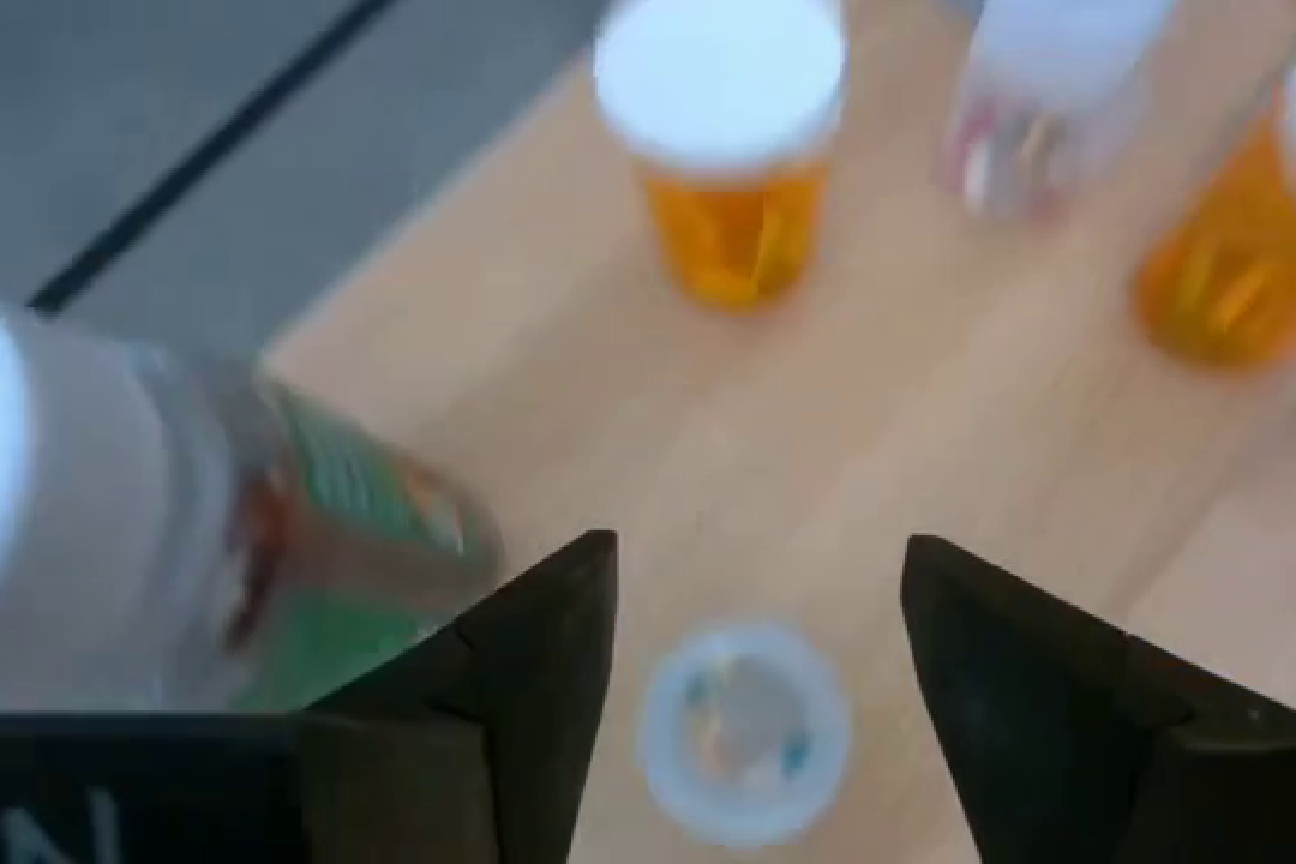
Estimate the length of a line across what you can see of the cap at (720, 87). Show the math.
Physical size ~ 4.3 cm
Edge pixels: (596, 87), (841, 87)
Apparent size = 841 - 596 = 245 px
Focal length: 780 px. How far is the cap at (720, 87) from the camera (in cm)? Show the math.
Distance = focal length * physical size / apparent size = 780 * 4.3 / 245 = 13.7 cm
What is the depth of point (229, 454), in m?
0.101
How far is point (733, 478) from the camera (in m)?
0.187
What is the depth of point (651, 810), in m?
0.168
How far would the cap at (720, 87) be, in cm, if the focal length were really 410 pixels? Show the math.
Distance = focal length * physical size / apparent size = 410 * 4.3 / 245 = 7.2 cm
